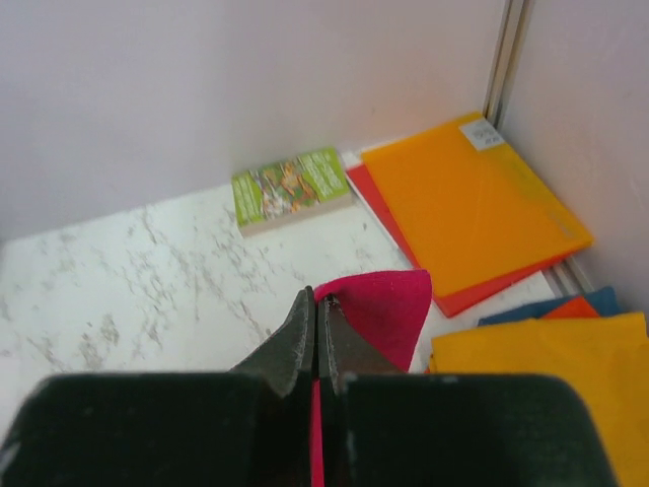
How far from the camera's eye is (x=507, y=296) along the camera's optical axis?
1.808 feet

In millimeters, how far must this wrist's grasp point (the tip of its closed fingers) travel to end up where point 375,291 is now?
23

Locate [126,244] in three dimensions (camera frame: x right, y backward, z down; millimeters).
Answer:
(-360, -724, -1)

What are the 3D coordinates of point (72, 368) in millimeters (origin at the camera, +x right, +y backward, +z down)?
(-387, -606, 192)

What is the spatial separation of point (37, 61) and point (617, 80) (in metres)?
0.715

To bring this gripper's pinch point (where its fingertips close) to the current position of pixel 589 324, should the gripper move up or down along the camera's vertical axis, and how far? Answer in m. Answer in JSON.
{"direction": "down", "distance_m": 0.065}

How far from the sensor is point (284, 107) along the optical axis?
645mm

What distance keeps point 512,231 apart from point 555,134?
155 mm

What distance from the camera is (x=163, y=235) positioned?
71.9cm

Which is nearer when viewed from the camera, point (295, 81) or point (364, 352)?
point (364, 352)

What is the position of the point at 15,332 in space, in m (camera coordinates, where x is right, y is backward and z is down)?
(-0.517, -0.660, 0.148)

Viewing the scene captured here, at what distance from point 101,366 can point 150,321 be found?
9.5 centimetres

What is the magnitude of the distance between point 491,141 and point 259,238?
0.434 metres

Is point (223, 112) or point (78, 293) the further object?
point (78, 293)

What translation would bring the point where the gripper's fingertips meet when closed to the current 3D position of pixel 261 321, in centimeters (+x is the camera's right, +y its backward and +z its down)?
(-9.0, -44.6, 9.4)

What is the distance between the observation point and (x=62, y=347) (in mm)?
629

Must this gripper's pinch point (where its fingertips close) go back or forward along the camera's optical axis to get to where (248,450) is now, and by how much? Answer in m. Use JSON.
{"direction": "back", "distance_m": 0.115}

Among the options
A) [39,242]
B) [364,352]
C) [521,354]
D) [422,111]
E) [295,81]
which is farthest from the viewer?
[39,242]

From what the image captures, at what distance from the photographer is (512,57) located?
616 mm

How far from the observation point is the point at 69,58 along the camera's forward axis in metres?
0.521

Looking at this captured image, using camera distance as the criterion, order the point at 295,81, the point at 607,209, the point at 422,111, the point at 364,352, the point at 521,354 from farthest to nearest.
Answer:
the point at 422,111 > the point at 295,81 > the point at 607,209 > the point at 521,354 > the point at 364,352

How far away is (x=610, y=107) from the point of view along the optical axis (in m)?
0.460

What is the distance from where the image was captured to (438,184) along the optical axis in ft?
2.142

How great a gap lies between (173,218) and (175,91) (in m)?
0.241

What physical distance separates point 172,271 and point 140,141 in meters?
0.221

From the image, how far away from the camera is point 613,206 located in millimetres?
500
